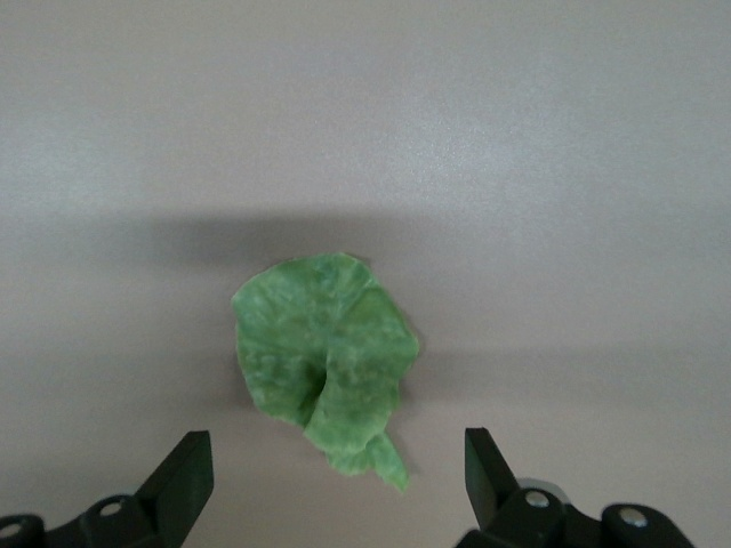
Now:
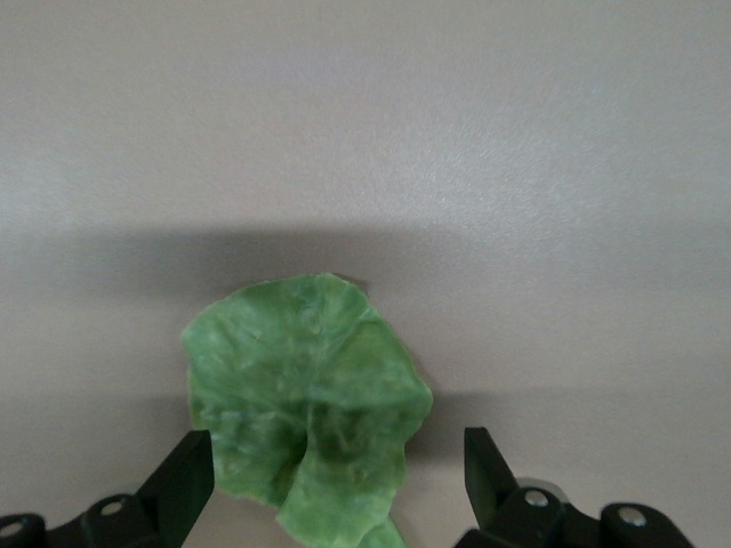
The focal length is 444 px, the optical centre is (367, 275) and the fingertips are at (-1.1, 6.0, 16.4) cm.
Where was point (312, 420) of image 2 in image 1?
[330, 360]
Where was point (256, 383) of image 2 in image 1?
[289, 333]
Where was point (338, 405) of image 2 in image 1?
[349, 349]
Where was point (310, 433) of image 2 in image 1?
[328, 369]
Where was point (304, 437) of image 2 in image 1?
[324, 373]
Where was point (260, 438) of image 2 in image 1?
[291, 375]
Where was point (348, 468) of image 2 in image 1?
[356, 394]
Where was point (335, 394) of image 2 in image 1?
[347, 340]
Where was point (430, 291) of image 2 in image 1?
[418, 266]
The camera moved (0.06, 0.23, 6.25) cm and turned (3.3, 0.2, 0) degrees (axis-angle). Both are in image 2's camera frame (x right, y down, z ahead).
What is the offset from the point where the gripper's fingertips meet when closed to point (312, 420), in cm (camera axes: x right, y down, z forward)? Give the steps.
Match in image 1: (330, 360)
Lens distortion: small
With the camera's turn undone = (330, 360) rotated by (-3.3, -0.2, 0) degrees = (328, 387)
Disparity in y = 387 - 420 = -33 px
Pixels from centre = 387 - 275 = 112 px
Depth = (focal length * move down - pixels from centre * move ahead) / disparity = (444 * 0.23 - 112 * 6.25) / (-33) = (102.12 - 700) / (-33) = -597.88 / (-33) = 18.1 cm
Right of the camera = (x - centre x) * depth / focal length = (312 - 367) * 18.1 / 444 = -2.2 cm
Down from the camera = (y - centre y) * depth / focal length = (420 - 275) * 18.1 / 444 = 5.9 cm
Offset = (right, down, depth) - fingertips = (-2.2, 5.9, 18.1) - (-1.1, 6.0, 16.4) = (-1.1, -0.1, 1.7) cm
Would the fingertips close on that exact spot? no
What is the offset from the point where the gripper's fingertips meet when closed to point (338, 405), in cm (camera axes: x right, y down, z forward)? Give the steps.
Match in image 1: (349, 349)
Lens distortion: small
With the camera's turn undone = (349, 349) rotated by (-3.3, -0.2, 0) degrees = (347, 376)
Disparity in y = 376 - 405 = -29 px
Pixels from centre = 376 - 275 = 101 px
Depth = (focal length * move down - pixels from centre * move ahead) / disparity = (444 * 0.23 - 101 * 6.25) / (-29) = (102.12 - 631.25) / (-29) = -529.13 / (-29) = 18.2 cm
Right of the camera = (x - centre x) * depth / focal length = (338 - 367) * 18.2 / 444 = -1.2 cm
Down from the camera = (y - centre y) * depth / focal length = (405 - 275) * 18.2 / 444 = 5.3 cm
Offset = (right, down, depth) - fingertips = (-1.2, 5.3, 18.2) - (-1.1, 6.0, 16.4) = (-0.1, -0.7, 1.8) cm
Would the fingertips close on that exact spot? no
